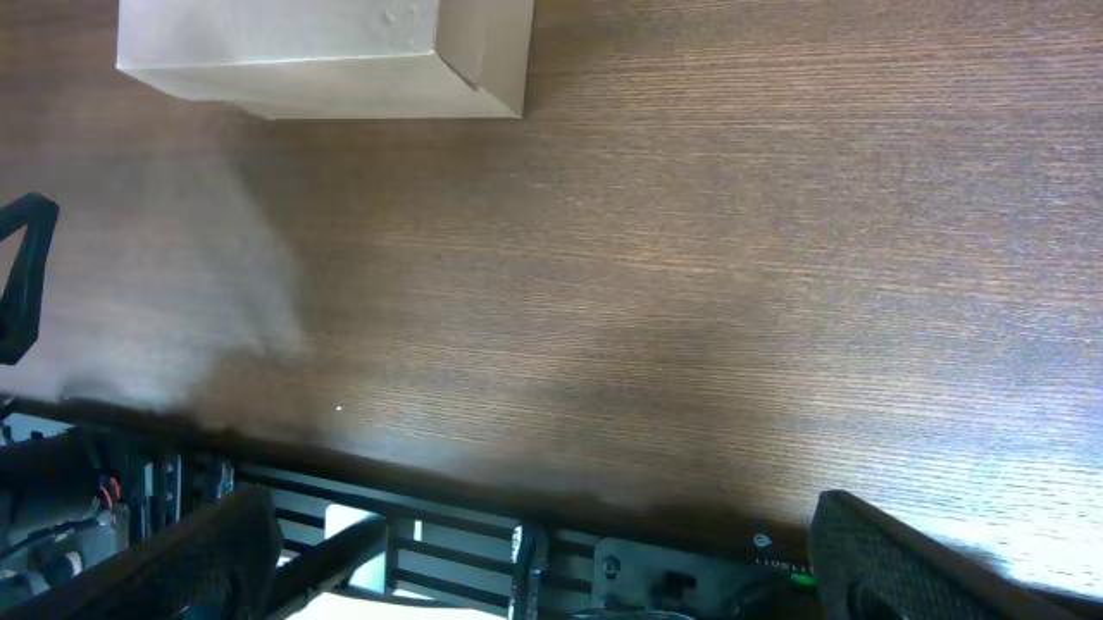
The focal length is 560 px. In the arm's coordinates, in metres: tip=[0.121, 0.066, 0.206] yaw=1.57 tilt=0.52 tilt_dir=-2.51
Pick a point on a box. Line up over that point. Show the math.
Box: pixel (300, 59)
Going straight down, the gripper lands at: (678, 367)
Offset right in the picture ≈ -0.161 m
Offset up in the picture ≈ 0.148 m
Picture right, in the arm's axes = (cos(yaw), sin(yaw)) = (cos(1.57), sin(1.57)) = (0.001, 1.000)
Picture up, in the arm's axes = (-sin(yaw), cos(yaw)) = (-1.000, 0.001)
Move = offset right * picture right + offset up * picture up = -0.161 * (0.001, 1.000) + 0.148 * (-1.000, 0.001) = (-0.148, -0.161) m
Goal = tip + move = (0.121, 0.066) + (-0.148, -0.161) = (-0.027, -0.095) m
Length of the move = sqrt((-0.148)^2 + (-0.161)^2) = 0.219 m
Already lined up (within 0.02 m)? 0.219 >= 0.02, so no
